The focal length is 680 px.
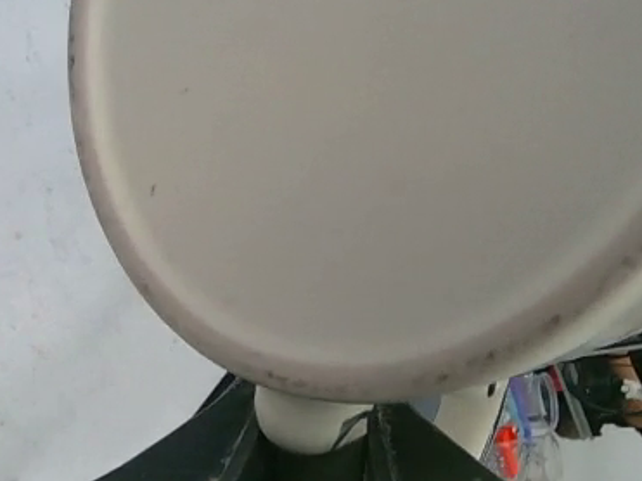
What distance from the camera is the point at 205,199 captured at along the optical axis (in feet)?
0.318

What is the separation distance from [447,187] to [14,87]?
466mm

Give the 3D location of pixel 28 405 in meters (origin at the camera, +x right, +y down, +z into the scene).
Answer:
(-0.186, 0.106, 0.433)

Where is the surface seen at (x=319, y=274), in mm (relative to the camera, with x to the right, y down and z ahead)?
(0, 4, 89)

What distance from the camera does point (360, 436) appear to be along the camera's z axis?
0.096 meters

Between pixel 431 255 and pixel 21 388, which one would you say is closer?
pixel 431 255

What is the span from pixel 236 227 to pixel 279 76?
0.070 ft

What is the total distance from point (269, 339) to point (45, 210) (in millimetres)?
430

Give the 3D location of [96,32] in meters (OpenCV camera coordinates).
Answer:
(-0.034, -0.032, 0.107)

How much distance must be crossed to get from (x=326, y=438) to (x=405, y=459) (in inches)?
0.54

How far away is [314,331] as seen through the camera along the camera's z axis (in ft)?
0.288

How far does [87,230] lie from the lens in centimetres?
50.2

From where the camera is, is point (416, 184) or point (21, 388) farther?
point (21, 388)

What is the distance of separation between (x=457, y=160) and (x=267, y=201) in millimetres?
26

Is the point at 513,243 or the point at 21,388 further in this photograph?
the point at 21,388

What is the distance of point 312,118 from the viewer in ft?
0.303

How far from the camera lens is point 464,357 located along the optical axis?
7.8cm

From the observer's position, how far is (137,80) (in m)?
0.103

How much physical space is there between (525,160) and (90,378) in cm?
44.9

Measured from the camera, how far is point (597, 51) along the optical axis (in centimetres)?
7.7

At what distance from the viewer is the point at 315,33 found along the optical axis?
94mm
